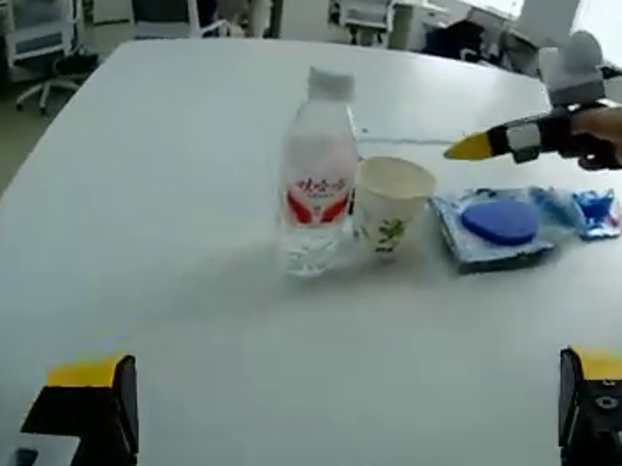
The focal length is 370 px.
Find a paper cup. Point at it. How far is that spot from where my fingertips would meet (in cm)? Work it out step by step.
Where the fingertips would meet: at (329, 343), depth ~ 12.4 cm
Paper cup: at (383, 224), depth ~ 31.5 cm
Ahead = object depth - fingertip depth = 31.5 - 12.4 = 19.1 cm
Right of the fingertips ~ 4.2 cm
Down from the fingertips ~ -3.0 cm
Distance = sqrt(ahead**2 + right**2 + down**2) = sqrt(19.1**2 + 4.2**2 + (-3.0)**2) = 19.8 cm
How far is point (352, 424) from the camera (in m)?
0.215
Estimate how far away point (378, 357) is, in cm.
26.3
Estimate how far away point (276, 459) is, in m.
0.187
